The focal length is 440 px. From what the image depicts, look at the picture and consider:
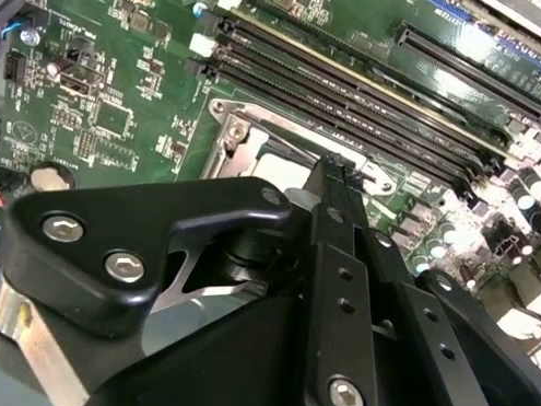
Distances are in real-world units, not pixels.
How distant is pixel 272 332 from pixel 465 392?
0.04 meters

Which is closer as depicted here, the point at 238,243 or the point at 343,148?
the point at 238,243

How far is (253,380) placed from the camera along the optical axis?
6.7 cm

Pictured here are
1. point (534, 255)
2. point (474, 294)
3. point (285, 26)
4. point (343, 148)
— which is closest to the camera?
point (285, 26)

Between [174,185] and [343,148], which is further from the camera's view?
[343,148]

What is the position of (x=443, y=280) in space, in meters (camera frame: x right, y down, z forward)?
(0.047, 0.021, 0.114)

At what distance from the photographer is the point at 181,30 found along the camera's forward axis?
0.635 ft

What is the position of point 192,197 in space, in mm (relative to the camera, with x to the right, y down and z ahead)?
(-17, -1, 99)

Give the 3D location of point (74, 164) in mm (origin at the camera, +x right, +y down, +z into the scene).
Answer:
(-103, -20, 236)

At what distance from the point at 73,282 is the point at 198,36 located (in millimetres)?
133

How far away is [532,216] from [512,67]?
0.08 meters

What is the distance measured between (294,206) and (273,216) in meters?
0.01

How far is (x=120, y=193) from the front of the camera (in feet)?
0.30

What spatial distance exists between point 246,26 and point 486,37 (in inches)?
4.04

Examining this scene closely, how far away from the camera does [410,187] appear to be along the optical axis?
0.733 feet

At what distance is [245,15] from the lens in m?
0.18

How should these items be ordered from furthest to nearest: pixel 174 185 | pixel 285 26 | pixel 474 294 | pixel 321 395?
1. pixel 474 294
2. pixel 285 26
3. pixel 174 185
4. pixel 321 395

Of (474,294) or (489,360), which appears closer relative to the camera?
(489,360)

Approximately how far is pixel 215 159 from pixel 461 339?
15.1cm

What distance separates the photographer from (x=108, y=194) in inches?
3.48

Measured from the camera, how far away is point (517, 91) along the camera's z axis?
0.18 m

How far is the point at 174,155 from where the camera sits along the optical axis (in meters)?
0.23

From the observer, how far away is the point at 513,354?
0.09 metres
